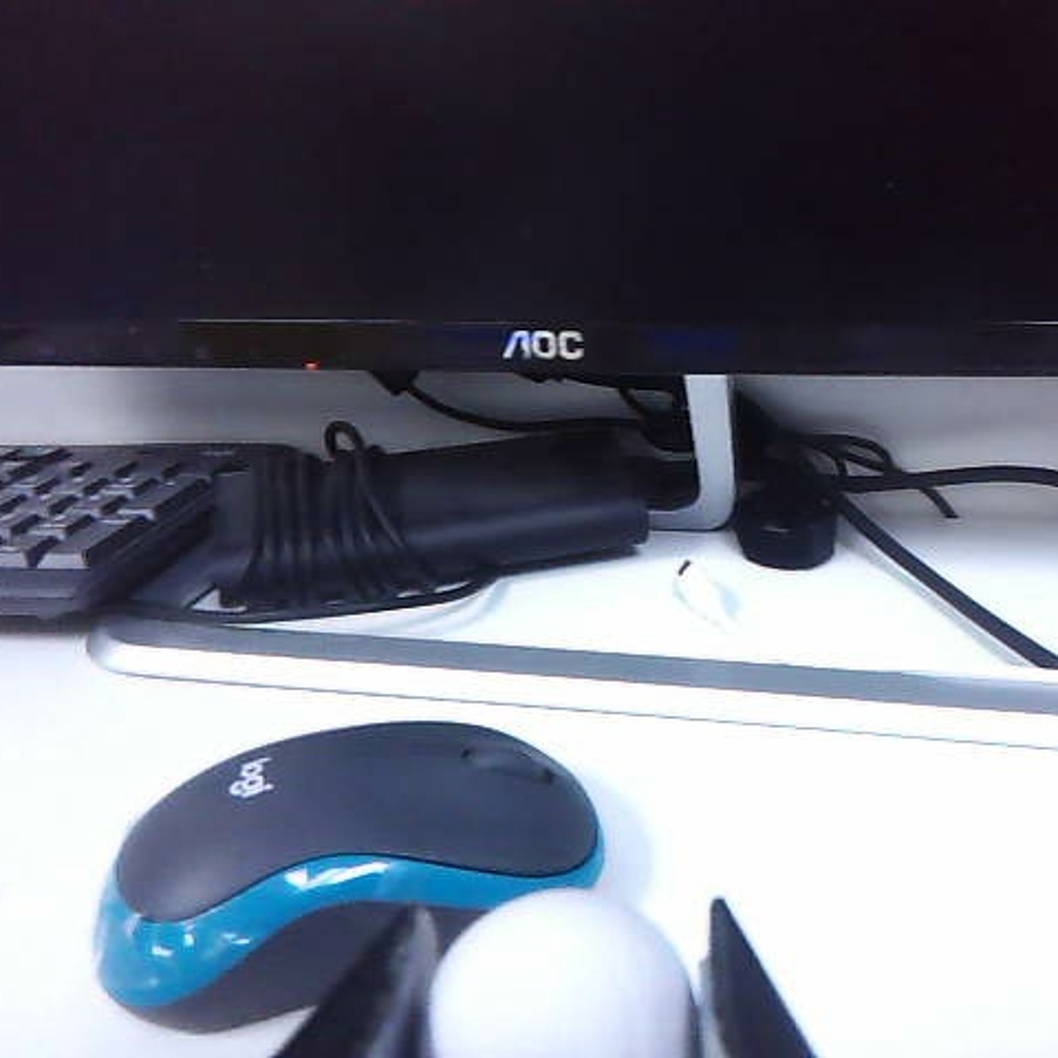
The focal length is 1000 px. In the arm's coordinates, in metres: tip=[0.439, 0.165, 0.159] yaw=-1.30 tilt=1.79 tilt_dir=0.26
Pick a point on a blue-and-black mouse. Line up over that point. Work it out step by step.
Blue-and-black mouse: pixel (349, 862)
Where the gripper would land: (574, 933)
Offset right in the picture ≈ -0.050 m
Offset up in the picture ≈ 0.071 m
Picture right, in the arm's axes = (cos(yaw), sin(yaw)) = (cos(-1.30), sin(-1.30)) = (0.267, -0.964)
Picture up, in the arm's axes = (-sin(yaw), cos(yaw)) = (0.964, 0.267)
Move = offset right · picture right + offset up · picture up = -0.050 · (0.267, -0.964) + 0.071 · (0.964, 0.267) = (0.055, 0.067) m
Target = tip + move = (0.439, 0.165) + (0.055, 0.067) = (0.494, 0.232) m
Length of the move = √(0.055² + 0.067²) = 0.087 m
Lined up before the move (within 0.02 m)? 0.087 ≥ 0.02, so no
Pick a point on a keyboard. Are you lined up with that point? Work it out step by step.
Keyboard: pixel (60, 519)
Where the gripper would land: (574, 933)
Offset right in the picture ≈ -0.201 m
Offset up in the picture ≈ 0.240 m
Picture right, in the arm's axes = (cos(yaw), sin(yaw)) = (cos(-1.30), sin(-1.30)) = (0.267, -0.964)
Picture up, in the arm's axes = (-sin(yaw), cos(yaw)) = (0.964, 0.267)
Move = offset right · picture right + offset up · picture up = -0.201 · (0.267, -0.964) + 0.240 · (0.964, 0.267) = (0.178, 0.258) m
Target = tip + move = (0.439, 0.165) + (0.178, 0.258) = (0.617, 0.423) m
Length of the move = √(0.178² + 0.258²) = 0.313 m
Lined up (within 0.02 m)? 0.313 ≥ 0.02, so no
